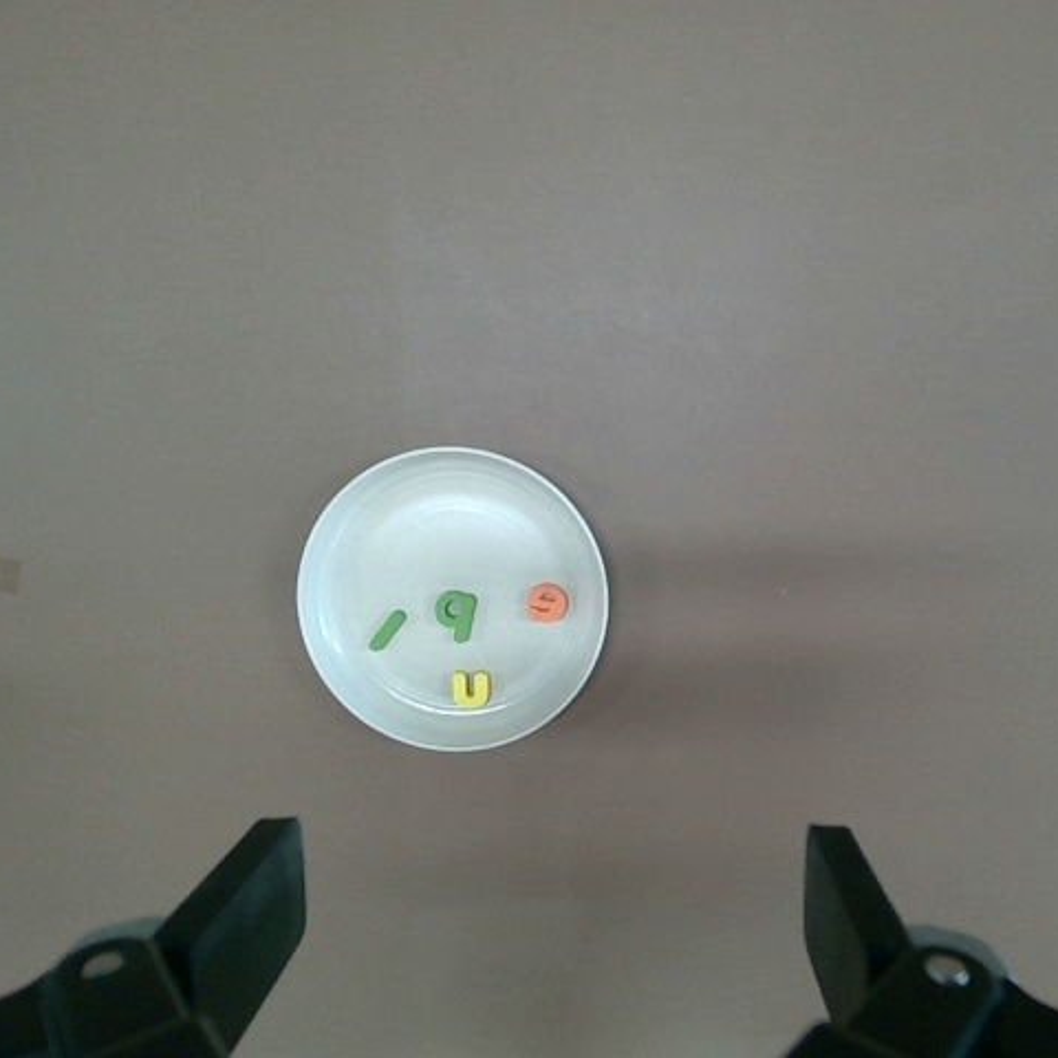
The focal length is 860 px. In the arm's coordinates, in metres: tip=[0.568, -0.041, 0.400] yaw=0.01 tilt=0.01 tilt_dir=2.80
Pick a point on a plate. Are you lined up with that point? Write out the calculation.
Plate: at (452, 578)
Going straight down, the gripper lands at: (604, 555)
Offset right in the picture ≈ -0.100 m
Offset up in the picture ≈ -0.014 m
Picture right, in the arm's axes = (cos(yaw), sin(yaw)) = (cos(0.01), sin(0.01)) = (1.000, 0.010)
Picture up, in the arm's axes = (-sin(yaw), cos(yaw)) = (-0.010, 1.000)
Move = offset right × picture right + offset up × picture up = -0.100 × (1.000, 0.010) + (-0.014) × (-0.010, 1.000) = (-0.100, -0.015) m
Target = tip + move = (0.568, -0.041) + (-0.100, -0.015) = (0.468, -0.056) m
Distance to move = √((-0.100)² + (-0.015)²) = 0.101 m
Lined up (within 0.02 m)? 0.101 ≥ 0.02, so no
